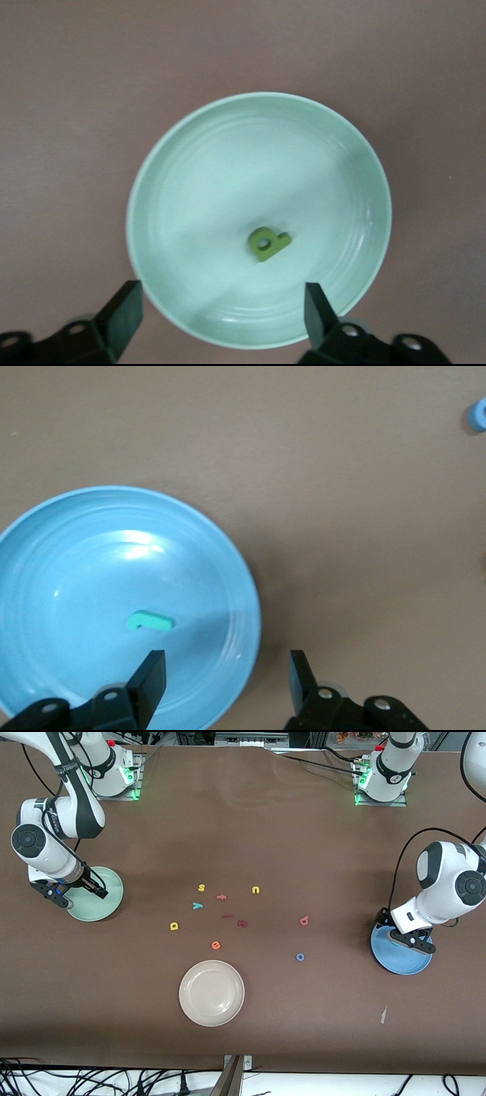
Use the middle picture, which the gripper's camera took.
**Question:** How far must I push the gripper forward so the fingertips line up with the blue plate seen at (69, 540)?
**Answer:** 55 mm ahead.

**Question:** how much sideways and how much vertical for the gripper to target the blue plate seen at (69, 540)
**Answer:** The offset is 118 mm left and 65 mm up.

